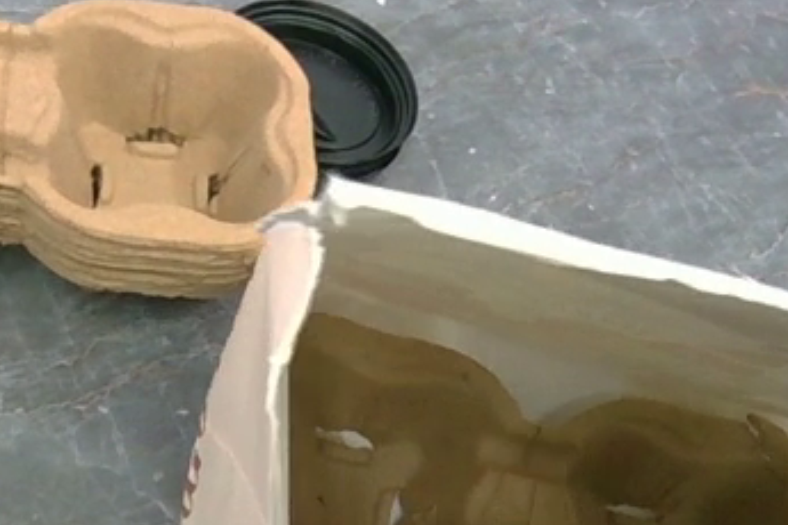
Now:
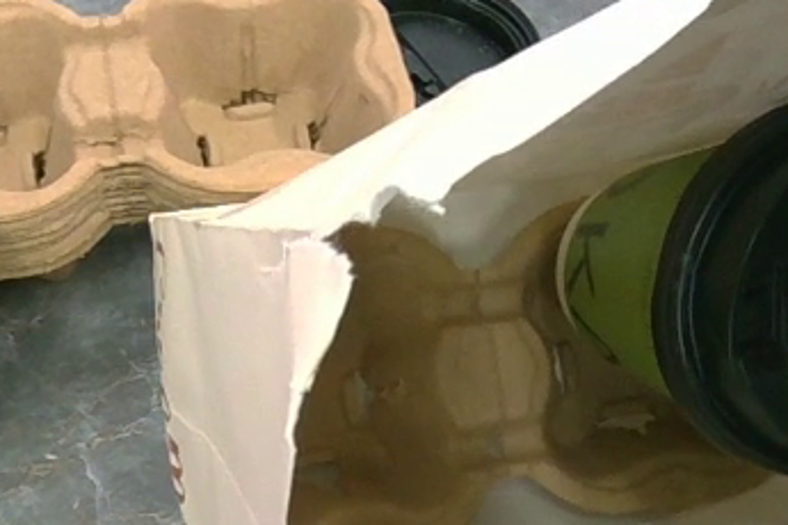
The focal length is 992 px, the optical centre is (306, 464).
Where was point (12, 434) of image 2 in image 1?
out of view
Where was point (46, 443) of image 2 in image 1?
out of view
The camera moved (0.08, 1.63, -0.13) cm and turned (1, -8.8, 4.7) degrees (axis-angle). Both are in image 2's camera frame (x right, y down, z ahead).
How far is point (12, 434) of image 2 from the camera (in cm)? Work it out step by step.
In image 1: out of view, so can't triangulate
Estimated depth ≈ 37.1 cm
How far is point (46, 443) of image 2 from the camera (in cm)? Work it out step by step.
In image 1: out of view, so can't triangulate
Estimated depth ≈ 37.0 cm
